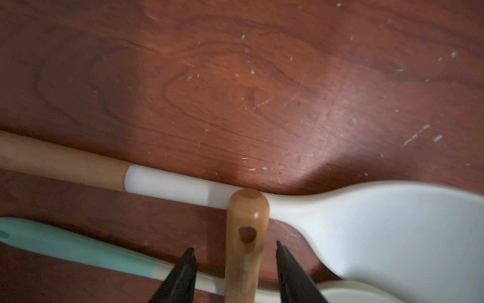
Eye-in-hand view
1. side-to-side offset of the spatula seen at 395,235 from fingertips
right by 10.3 cm
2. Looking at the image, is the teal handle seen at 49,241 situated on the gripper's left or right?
left
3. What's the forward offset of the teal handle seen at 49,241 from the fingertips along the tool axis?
2.1 cm
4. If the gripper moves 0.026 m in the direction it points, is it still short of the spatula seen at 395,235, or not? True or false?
false
